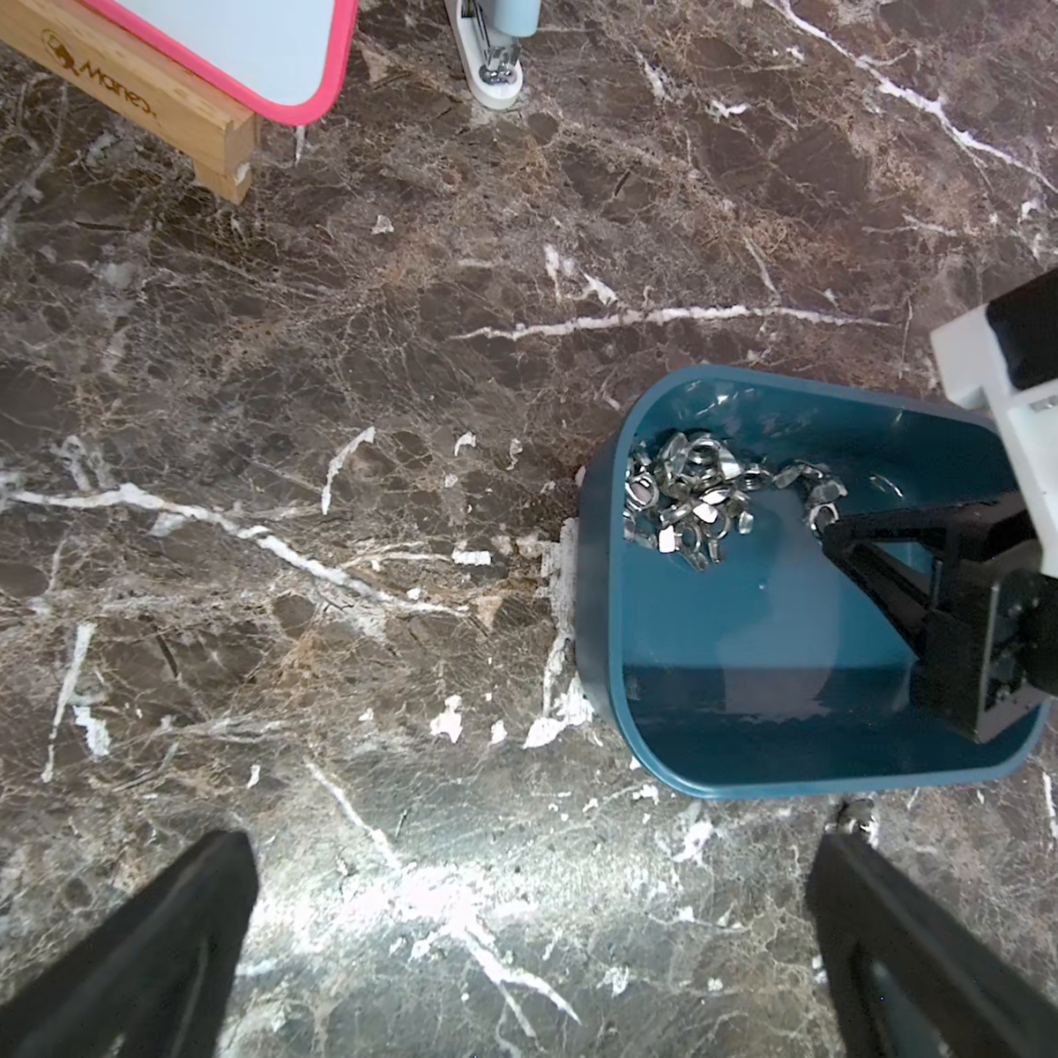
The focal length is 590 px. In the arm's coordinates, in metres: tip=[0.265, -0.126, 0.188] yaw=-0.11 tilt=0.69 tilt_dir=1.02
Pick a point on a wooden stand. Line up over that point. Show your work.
Wooden stand: at (29, 34)
Spot straight below the gripper: (397, 710)
Gap right in the image: about -0.131 m
Gap up in the image: about 0.214 m
Image right, in the arm's axes = (cos(yaw), sin(yaw)) = (cos(-0.11), sin(-0.11)) = (0.994, -0.110)
Image up, in the arm's axes = (-sin(yaw), cos(yaw)) = (0.110, 0.994)
Move = gap right * image right + gap up * image up = -0.131 * (0.994, -0.110) + 0.214 * (0.110, 0.994) = (-0.107, 0.227) m
Goal = tip + move = (0.265, -0.126) + (-0.107, 0.227) = (0.158, 0.101) m
Length of the move = sqrt((-0.107)^2 + 0.227^2) = 0.251 m
Lined up already (within 0.02 m)? 0.251 >= 0.02, so no
